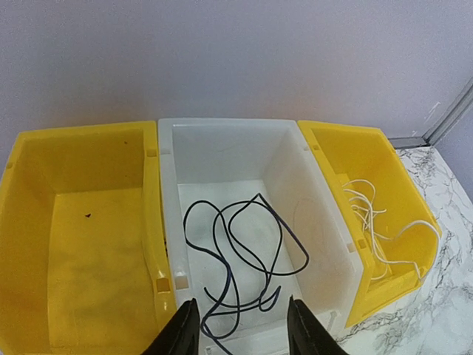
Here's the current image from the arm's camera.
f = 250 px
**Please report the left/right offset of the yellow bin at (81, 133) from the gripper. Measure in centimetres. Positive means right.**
-12.1

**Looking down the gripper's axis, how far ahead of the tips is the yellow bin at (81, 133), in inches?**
3.8

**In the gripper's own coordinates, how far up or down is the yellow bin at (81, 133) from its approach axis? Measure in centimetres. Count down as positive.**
-5.4

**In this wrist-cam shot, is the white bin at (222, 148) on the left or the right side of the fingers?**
left

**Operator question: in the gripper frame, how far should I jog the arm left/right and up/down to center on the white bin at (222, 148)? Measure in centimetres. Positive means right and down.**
-1.8, -2.5

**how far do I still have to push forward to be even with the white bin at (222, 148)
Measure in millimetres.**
143

